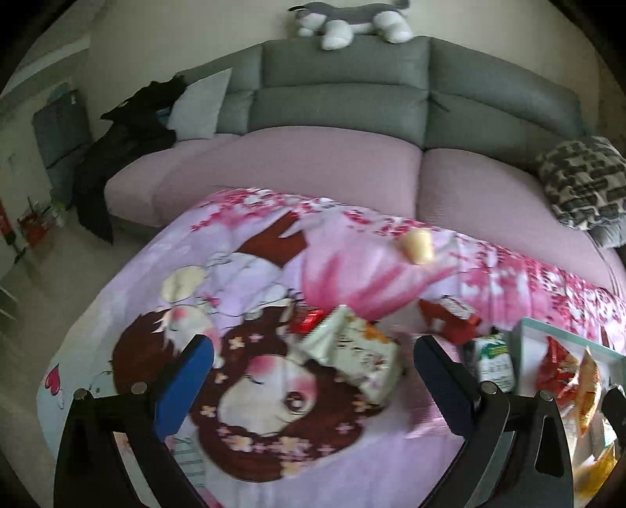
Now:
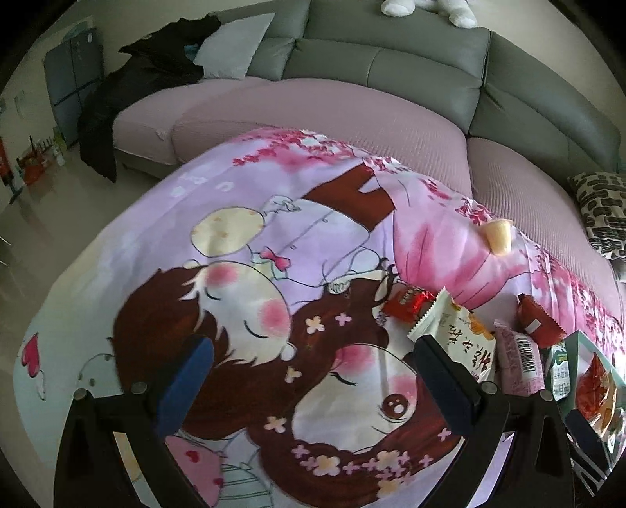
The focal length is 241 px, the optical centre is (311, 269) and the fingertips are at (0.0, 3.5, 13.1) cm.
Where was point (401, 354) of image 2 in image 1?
[301, 361]
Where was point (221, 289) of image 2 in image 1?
[177, 323]
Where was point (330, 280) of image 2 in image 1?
[248, 310]
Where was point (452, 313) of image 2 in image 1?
[345, 325]
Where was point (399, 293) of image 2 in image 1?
[301, 314]
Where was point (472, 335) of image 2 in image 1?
[364, 341]
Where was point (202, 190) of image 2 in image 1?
[168, 254]
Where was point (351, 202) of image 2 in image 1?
[271, 248]
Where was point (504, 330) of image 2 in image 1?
[400, 333]
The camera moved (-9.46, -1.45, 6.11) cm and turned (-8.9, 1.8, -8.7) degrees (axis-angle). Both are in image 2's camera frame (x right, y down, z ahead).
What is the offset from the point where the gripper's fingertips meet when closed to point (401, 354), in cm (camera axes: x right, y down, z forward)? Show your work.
Match in image 1: (301, 361)
Lens distortion: too large to triangulate
Estimated depth ≈ 16.3 cm
Right of the camera ≈ 6.7 cm
Down from the camera ≈ 6.3 cm
Offset = (right, down, depth) - fingertips = (6.7, 6.3, 16.3) - (0.0, 3.5, 13.1) = (6.7, 2.8, 3.2) cm
Between the fingers? no
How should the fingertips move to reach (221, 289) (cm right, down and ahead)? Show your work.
Match in image 1: (177, 323)
Lens distortion: too large to triangulate
Estimated depth ≈ 17.7 cm
Right of the camera ≈ -7.0 cm
Down from the camera ≈ 1.6 cm
Offset = (right, down, depth) - fingertips = (-7.0, 1.6, 17.7) - (0.0, 3.5, 13.1) = (-7.0, -1.9, 4.6) cm
Between the fingers? no
